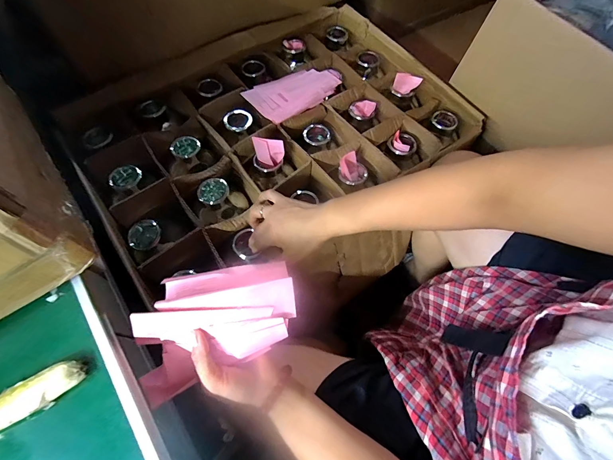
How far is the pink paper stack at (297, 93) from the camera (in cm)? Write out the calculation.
Edges: (256, 109), (335, 74)
Real size ≈ 17.8 cm
Size in the image = √((335 − 256)² + (109 − 74)²) = 86 px
Focal length ≈ 320 px
Distance = focal length × real size ÷ size in the image = 320 × 17.8 ÷ 86 = 66.2 cm
